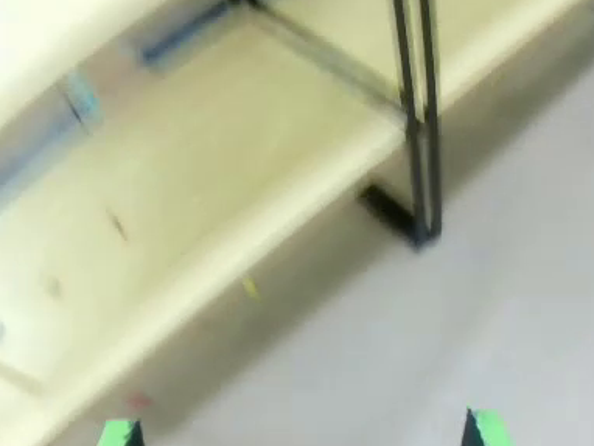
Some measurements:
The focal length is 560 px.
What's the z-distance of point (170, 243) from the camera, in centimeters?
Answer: 36.2 centimetres.
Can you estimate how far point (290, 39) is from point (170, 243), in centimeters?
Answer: 18.8 centimetres.
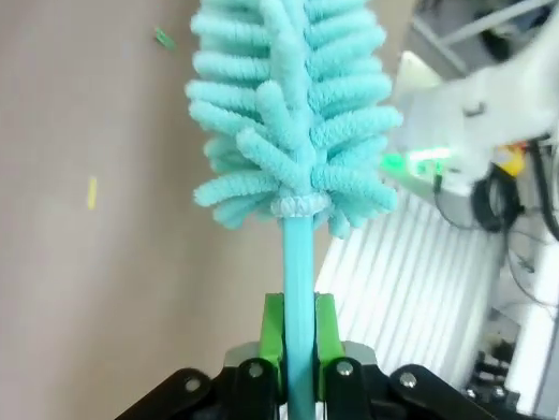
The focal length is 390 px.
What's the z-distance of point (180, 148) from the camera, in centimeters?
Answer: 32.4 centimetres.
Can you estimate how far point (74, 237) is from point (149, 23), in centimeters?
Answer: 19.9 centimetres.
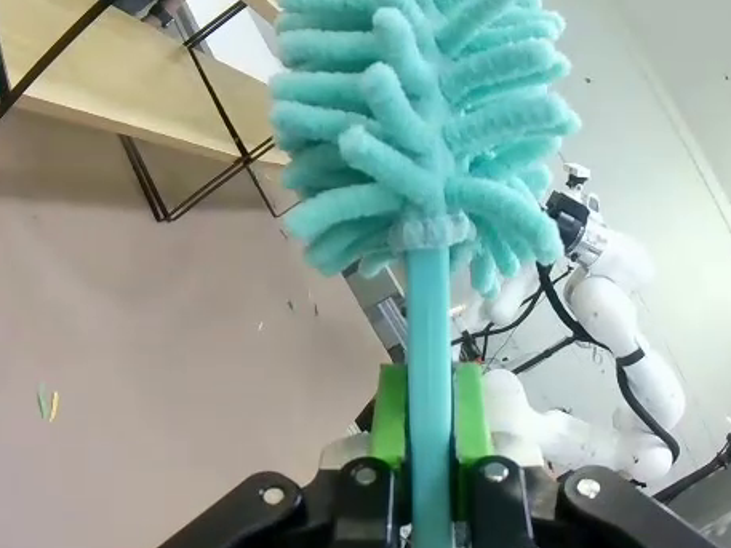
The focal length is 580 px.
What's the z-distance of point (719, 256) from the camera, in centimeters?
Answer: 318.0 centimetres.
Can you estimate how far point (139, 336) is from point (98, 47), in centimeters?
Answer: 32.2 centimetres.
